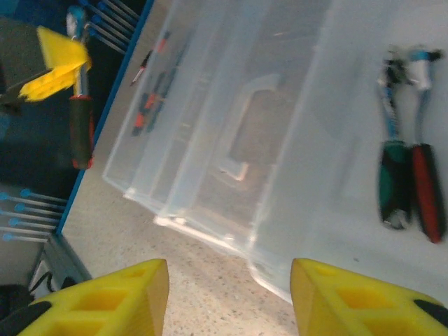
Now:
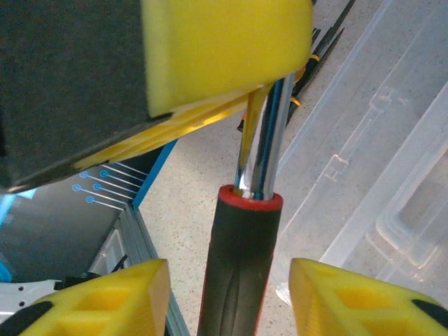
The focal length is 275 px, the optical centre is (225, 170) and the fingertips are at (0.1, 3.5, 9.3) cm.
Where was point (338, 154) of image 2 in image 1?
[188, 124]
